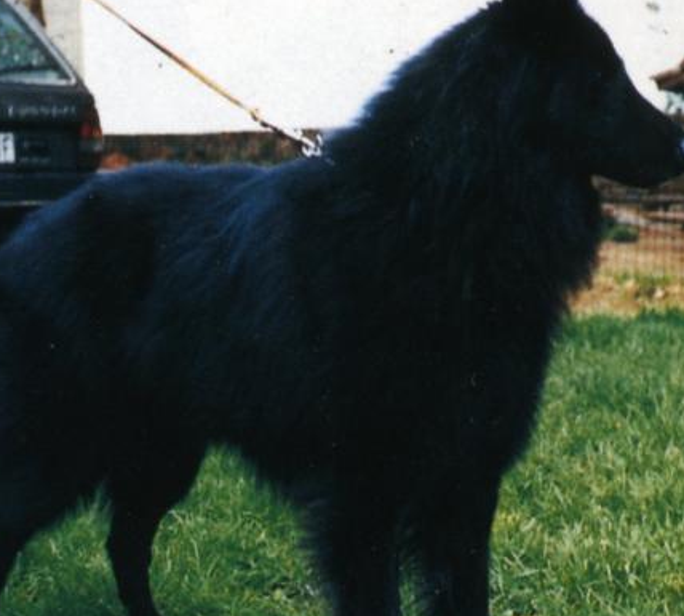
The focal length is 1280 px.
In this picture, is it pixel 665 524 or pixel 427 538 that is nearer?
pixel 427 538

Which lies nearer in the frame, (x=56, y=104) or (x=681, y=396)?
(x=681, y=396)

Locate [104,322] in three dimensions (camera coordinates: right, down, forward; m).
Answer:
(-0.49, 0.03, 2.65)

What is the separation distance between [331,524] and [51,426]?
28.9 inches

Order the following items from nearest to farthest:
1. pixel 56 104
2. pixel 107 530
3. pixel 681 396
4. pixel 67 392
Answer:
pixel 67 392 → pixel 107 530 → pixel 681 396 → pixel 56 104

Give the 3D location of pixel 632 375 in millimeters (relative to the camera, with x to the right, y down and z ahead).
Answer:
(1090, 253, 4805)

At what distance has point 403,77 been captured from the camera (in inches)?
91.5

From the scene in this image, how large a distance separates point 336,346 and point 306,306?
111mm

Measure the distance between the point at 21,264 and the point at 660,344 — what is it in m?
3.42

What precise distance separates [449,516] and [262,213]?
0.68 metres

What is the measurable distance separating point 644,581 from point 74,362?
1410 millimetres

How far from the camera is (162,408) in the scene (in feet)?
8.85

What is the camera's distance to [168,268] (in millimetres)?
2601

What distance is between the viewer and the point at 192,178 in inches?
107

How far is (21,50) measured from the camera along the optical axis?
6.75m

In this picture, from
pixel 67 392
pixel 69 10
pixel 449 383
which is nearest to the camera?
pixel 449 383

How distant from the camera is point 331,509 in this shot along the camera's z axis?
2296 millimetres

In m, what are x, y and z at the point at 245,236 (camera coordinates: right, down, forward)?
(-0.19, -0.14, 2.49)

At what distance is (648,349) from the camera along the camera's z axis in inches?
210

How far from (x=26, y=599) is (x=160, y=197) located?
1060 millimetres

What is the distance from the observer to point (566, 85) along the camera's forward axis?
2.25 meters

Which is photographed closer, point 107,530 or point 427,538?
point 427,538

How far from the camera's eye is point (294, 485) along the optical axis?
2.45 meters
